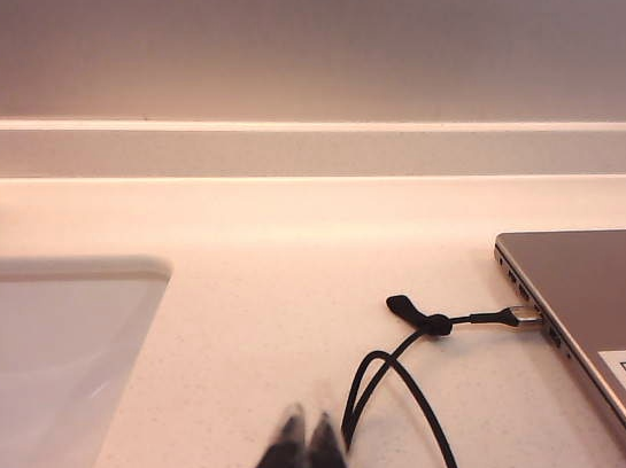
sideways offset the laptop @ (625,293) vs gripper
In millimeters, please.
165 millimeters to the right
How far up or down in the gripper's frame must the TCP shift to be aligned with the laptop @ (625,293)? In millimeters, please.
106 millimeters down
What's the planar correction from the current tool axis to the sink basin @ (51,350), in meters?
0.161 meters to the left and 0.120 meters down
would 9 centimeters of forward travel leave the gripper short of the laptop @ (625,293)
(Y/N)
Y
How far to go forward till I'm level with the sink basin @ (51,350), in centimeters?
15.2 centimeters
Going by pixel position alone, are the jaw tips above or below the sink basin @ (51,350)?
below
